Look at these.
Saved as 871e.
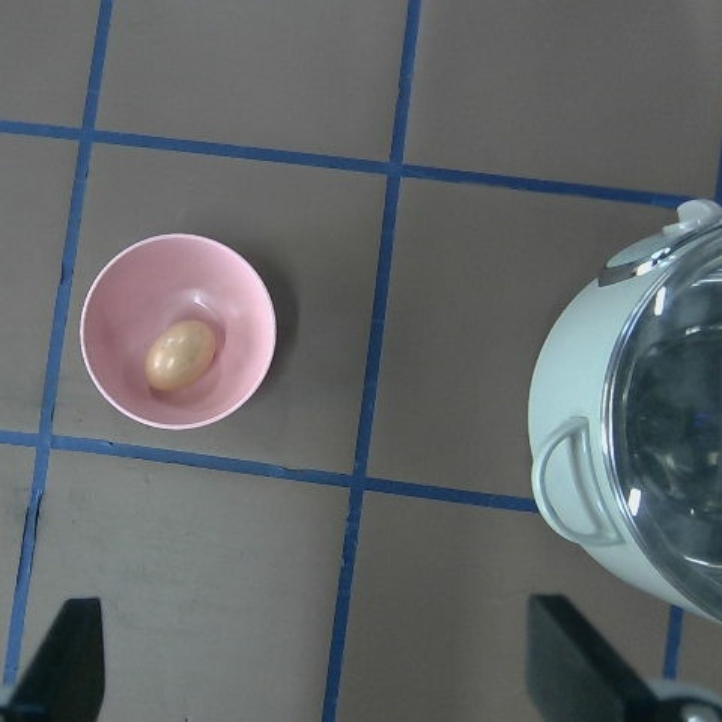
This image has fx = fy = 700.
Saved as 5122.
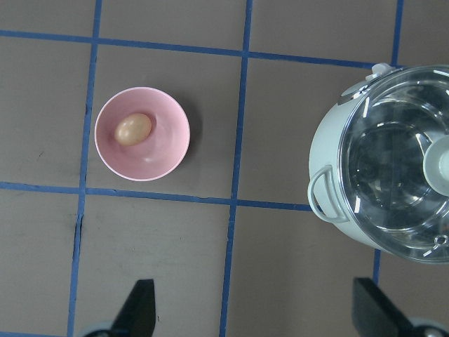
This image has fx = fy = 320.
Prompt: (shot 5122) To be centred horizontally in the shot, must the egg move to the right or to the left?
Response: right

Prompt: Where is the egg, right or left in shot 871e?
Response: left

